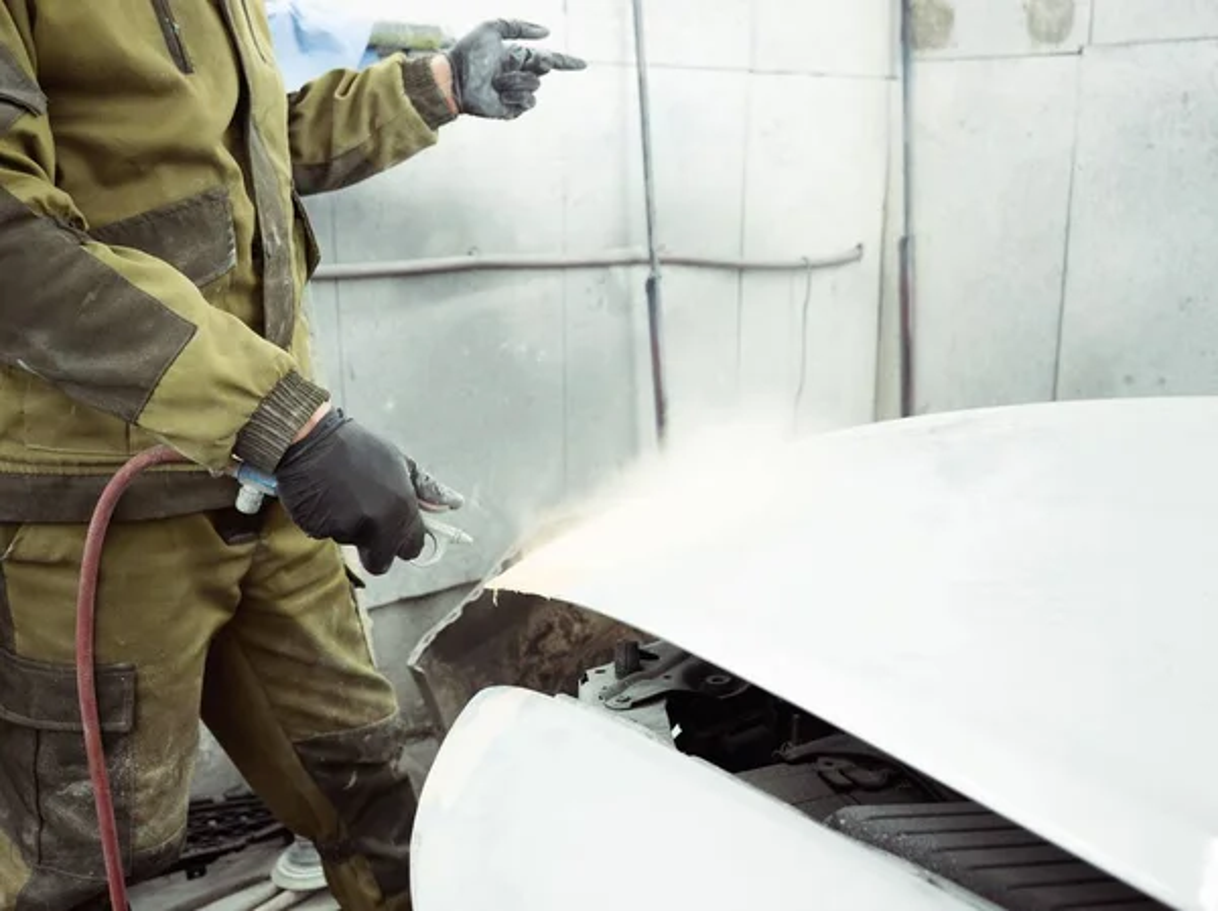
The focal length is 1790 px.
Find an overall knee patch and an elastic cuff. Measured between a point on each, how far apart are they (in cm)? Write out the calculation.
Overall knee patch: pixel (366, 798), depth: about 197.8 cm
Elastic cuff: pixel (279, 421), depth: about 159.7 cm
Difference in the image plane: about 41.1 cm
Depth difference = 197.8 - 159.7 = 38.1 cm
Straight-line distance = sqrt(difference in the image plane^2 + depth difference^2) = sqrt(41.1^2 + 38.1^2) = 56.0 cm
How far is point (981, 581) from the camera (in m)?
1.406
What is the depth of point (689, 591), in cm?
144.4
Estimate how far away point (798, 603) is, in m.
1.404
